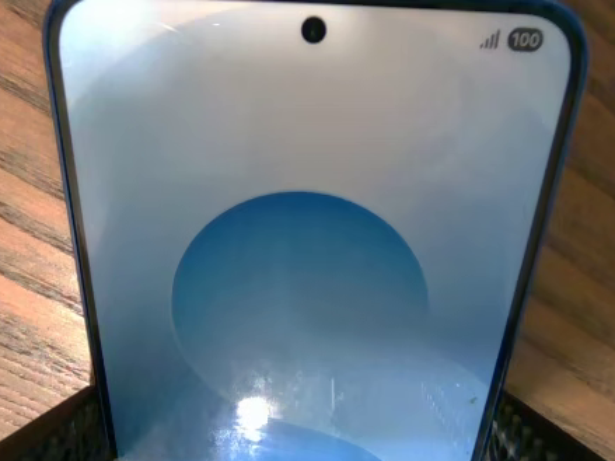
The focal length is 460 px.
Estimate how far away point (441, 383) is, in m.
0.081
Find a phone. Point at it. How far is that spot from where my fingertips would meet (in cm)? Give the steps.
Where the fingertips would meet: at (294, 414), depth ≈ 9.5 cm
Phone: at (313, 145), depth ≈ 6.6 cm
Ahead = object depth − fingertip depth = 6.6 − 9.5 = -2.9 cm
Right of the fingertips ≈ 0.3 cm
Down from the fingertips ≈ -4.9 cm
Distance = √(ahead² + right² + down²) = √((-2.9)² + 0.3² + (-4.9)²) = 5.7 cm
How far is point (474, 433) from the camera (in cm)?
8.5
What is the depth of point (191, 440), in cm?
8.8
